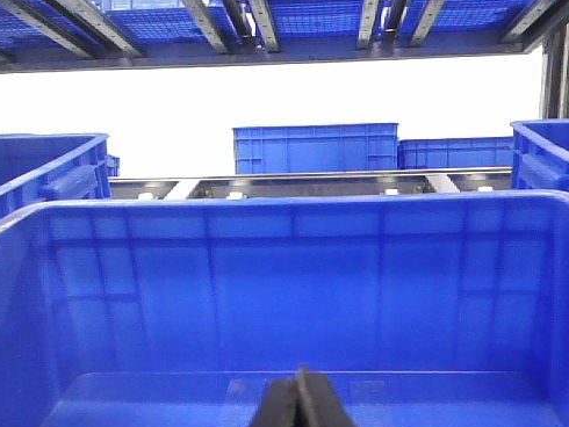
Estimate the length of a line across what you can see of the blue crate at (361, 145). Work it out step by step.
Physical size ≈ 42.5 cm
Edge pixels: (235, 150), (396, 146)
Apparent size = √((396 − 235)² + (150 − 146)²) = 161 px
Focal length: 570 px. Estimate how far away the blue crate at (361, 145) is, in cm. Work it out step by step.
Distance = focal length × physical size / apparent size = 570 × 42.5 / 161 = 150.5 cm
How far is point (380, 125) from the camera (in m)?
1.489
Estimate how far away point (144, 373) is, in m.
0.514
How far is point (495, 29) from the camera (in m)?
2.088
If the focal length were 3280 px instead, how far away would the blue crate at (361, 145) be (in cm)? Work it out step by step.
Distance = focal length × physical size / apparent size = 3280 × 42.5 / 161 = 865.8 cm
